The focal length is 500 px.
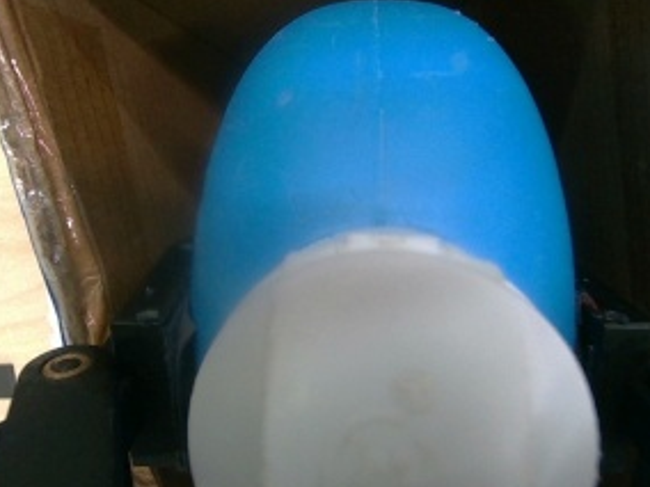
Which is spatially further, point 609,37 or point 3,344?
point 3,344

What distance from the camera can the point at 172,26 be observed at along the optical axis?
0.124 metres

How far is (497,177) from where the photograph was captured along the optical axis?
0.075 metres

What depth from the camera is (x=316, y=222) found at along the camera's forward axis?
0.232 ft

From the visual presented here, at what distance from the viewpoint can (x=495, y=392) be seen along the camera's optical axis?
0.056 m

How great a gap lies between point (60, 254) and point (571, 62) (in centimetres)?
10.5

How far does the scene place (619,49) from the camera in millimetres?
86

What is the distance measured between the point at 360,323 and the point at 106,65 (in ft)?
0.237

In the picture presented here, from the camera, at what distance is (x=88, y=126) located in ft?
0.279

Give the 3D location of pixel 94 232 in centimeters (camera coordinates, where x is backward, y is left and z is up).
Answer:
(-8.3, 3.9, 0.2)

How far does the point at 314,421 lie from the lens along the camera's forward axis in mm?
55

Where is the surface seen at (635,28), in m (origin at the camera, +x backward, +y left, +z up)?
(-0.080, -0.050, 0.035)

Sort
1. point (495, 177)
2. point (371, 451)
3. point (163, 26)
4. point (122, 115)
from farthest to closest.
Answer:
point (163, 26)
point (122, 115)
point (495, 177)
point (371, 451)

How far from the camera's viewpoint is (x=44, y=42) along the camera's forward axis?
0.077 meters

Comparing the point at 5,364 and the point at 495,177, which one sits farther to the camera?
the point at 5,364

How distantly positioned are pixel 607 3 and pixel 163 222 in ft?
0.292

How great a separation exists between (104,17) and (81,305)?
0.060 m
